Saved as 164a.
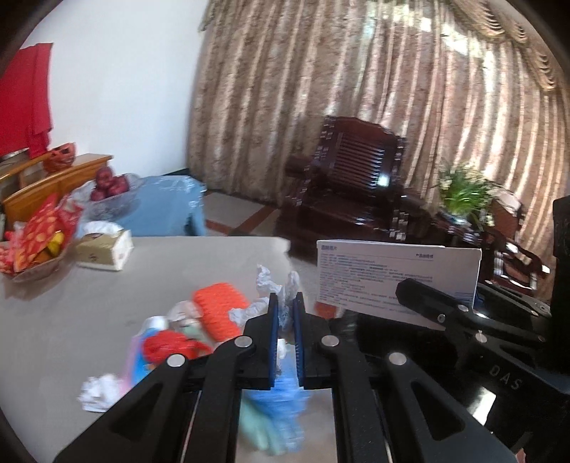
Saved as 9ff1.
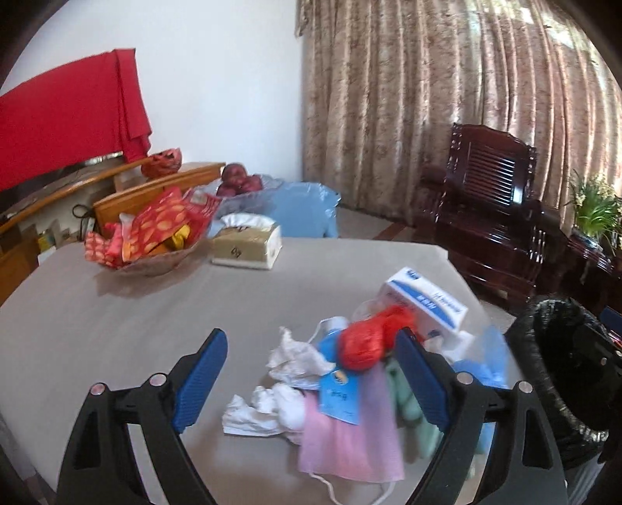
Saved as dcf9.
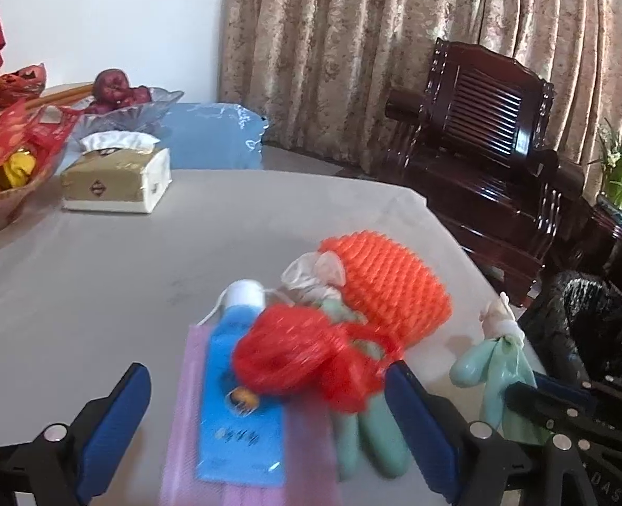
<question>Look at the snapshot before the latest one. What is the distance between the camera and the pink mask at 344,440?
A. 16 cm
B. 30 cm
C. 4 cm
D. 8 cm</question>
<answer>A</answer>
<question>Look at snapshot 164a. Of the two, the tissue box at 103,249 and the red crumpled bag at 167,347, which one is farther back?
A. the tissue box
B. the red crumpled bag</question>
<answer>A</answer>
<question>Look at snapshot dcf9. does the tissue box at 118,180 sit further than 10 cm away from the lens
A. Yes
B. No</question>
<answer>A</answer>
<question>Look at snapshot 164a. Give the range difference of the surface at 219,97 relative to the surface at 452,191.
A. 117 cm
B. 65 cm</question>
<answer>B</answer>
